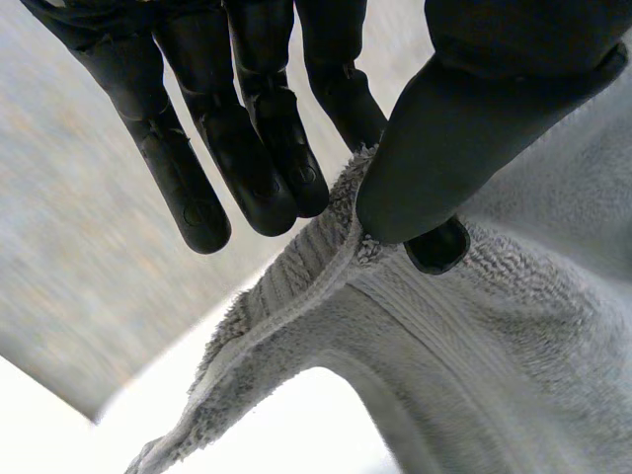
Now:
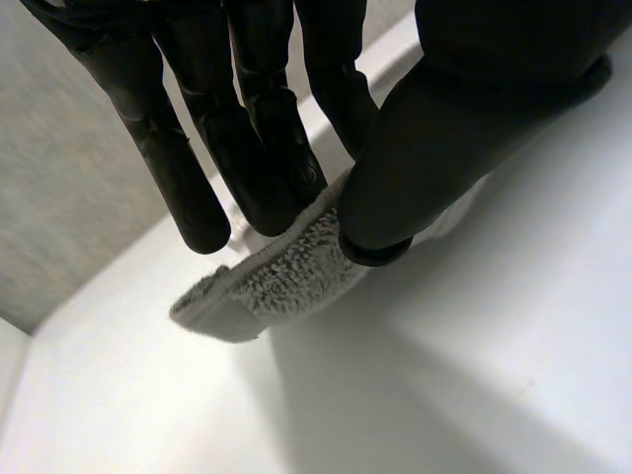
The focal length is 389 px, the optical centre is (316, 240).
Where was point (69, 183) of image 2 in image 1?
[135, 285]
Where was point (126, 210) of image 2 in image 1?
[182, 306]
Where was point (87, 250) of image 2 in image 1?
[146, 342]
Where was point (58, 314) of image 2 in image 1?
[118, 402]
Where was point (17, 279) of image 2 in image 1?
[85, 370]
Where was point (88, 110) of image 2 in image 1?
[156, 223]
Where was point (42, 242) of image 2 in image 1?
[109, 337]
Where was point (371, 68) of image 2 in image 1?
hidden
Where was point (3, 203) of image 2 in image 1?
[81, 305]
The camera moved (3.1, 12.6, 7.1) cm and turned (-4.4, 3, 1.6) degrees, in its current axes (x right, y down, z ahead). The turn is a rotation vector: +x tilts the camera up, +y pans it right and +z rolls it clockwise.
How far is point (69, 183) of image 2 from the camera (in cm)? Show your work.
In image 1: (135, 285)
Lens distortion: small
Corrected for the turn = (135, 285) rotated by (4.4, -3, -1.6) degrees = (112, 261)
Shift in y = 261 - 183 = 78 px
Pixels from centre = 261 - 240 = 21 px
Depth = (focal length × move down - pixels from centre × move ahead) / shift = (389 × 12.6 - 21 × 7.1) / 78 = (4901.4 - 149.1) / 78 = 4752.3 / 78 = 60.9 cm
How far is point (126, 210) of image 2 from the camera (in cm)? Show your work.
In image 1: (182, 306)
Lens distortion: small
Corrected for the turn = (182, 306) rotated by (4.4, -3, -1.6) degrees = (162, 281)
Shift in y = 281 - 210 = 71 px
Pixels from centre = 281 - 240 = 41 px
Depth = (focal length × move down - pixels from centre × move ahead) / shift = (389 × 12.6 - 41 × 7.1) / 71 = (4901.4 - 291.1) / 71 = 4610.3 / 71 = 64.9 cm
